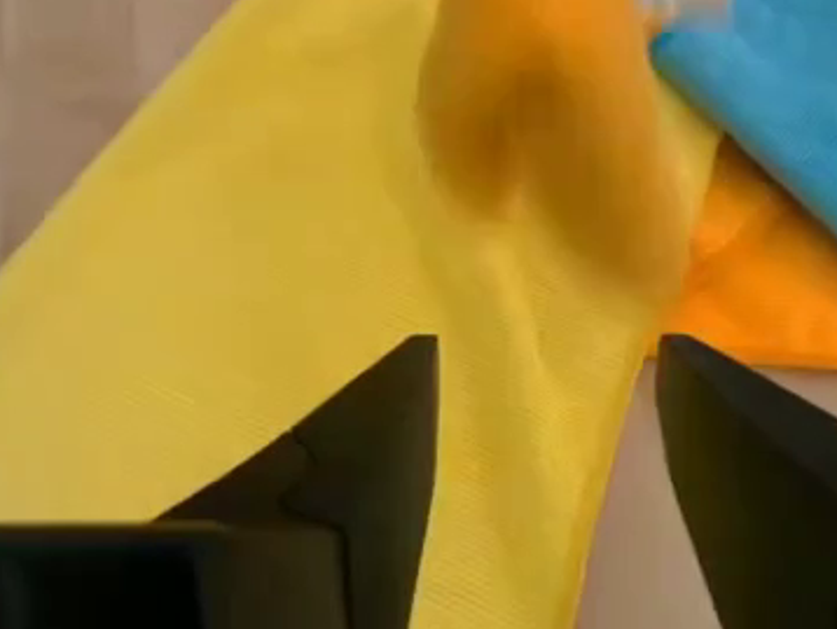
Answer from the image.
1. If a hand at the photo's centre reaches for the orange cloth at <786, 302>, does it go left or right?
Right
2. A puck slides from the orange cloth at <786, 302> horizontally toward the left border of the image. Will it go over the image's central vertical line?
Yes
